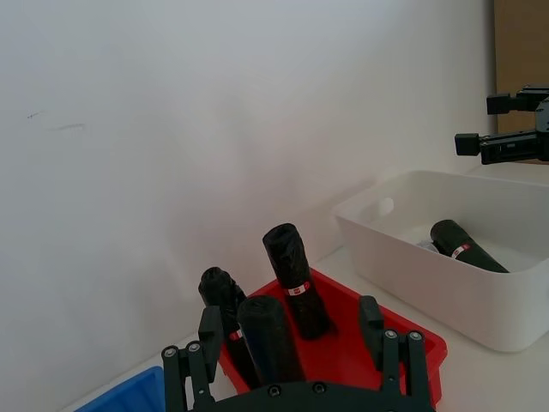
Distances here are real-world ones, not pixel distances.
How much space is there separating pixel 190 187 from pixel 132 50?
0.20 m

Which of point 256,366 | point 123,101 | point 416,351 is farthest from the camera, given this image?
point 123,101

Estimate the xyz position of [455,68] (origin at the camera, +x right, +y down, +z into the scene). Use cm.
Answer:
(39.9, -29.4, 74.3)

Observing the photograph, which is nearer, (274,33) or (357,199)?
(274,33)

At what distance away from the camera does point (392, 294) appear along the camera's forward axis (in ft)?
1.62

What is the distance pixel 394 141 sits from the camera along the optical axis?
0.69 meters

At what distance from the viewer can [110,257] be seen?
46.5cm

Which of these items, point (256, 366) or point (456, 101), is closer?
point (256, 366)

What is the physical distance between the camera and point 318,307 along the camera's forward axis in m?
0.44

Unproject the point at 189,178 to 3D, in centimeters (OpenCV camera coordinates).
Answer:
(-12.8, -3.4, 49.9)

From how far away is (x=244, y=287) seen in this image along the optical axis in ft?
1.90

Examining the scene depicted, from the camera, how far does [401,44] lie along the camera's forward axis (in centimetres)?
65.1

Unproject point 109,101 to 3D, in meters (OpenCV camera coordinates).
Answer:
(-0.213, -0.127, 0.430)

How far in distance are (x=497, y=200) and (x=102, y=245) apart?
564mm

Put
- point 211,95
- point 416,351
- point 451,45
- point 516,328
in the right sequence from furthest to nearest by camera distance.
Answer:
1. point 451,45
2. point 211,95
3. point 516,328
4. point 416,351

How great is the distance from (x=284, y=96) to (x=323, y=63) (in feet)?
0.32

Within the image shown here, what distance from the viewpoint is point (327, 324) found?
45.3 centimetres

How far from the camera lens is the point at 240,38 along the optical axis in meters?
0.50

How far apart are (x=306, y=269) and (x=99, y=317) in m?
0.30

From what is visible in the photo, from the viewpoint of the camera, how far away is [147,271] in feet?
1.62

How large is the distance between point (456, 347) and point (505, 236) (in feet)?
0.68

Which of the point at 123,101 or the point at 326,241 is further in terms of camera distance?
the point at 326,241

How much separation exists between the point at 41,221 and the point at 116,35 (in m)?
0.25
